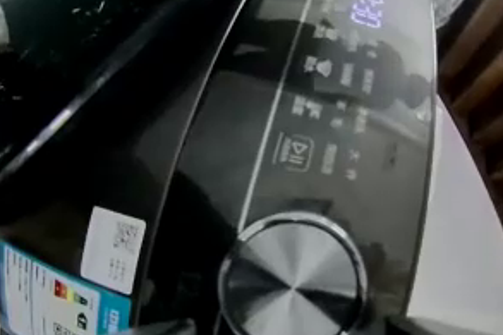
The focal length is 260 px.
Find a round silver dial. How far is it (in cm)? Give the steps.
Pixel: (292, 284)
Opposite edges: (220, 286), (364, 286)
Span in the image = 364 - 220 = 144 px
Real span: about 6.3 cm
Depth = focal length * real span / span in the image = 260 * 6.3 / 144 = 11.4 cm
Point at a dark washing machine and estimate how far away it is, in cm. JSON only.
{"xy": [193, 126], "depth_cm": 13.0}
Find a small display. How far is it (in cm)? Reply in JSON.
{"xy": [368, 4], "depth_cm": 15.5}
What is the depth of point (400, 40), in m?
0.151
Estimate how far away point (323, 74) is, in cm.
13.9
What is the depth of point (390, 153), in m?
0.135
